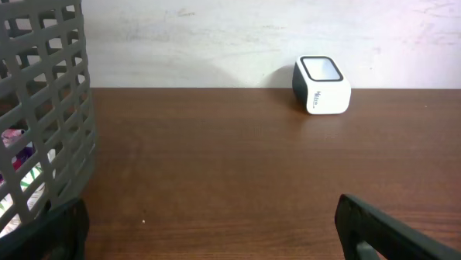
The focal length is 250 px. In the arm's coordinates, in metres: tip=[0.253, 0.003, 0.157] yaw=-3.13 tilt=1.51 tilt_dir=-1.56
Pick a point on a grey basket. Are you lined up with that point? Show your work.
Grey basket: pixel (28, 92)
Spot straight below the gripper: below the image
Gap right in the image ≈ -0.148 m
Gap up in the image ≈ 0.118 m
Image right, in the arm's axes = (cos(yaw), sin(yaw)) = (cos(-3.13), sin(-3.13)) = (-1.000, -0.012)
Image up, in the arm's axes = (-sin(yaw), cos(yaw)) = (0.012, -1.000)
Move = gap right × image right + gap up × image up = -0.148 × (-1.000, -0.012) + 0.118 × (0.012, -1.000) = (0.149, -0.116) m
Target = tip + move = (0.253, 0.003) + (0.149, -0.116) = (0.402, -0.113) m
Length of the move = √(0.149² + (-0.116)²) = 0.189 m
Lined up (within 0.02 m)? 0.189 ≥ 0.02, so no
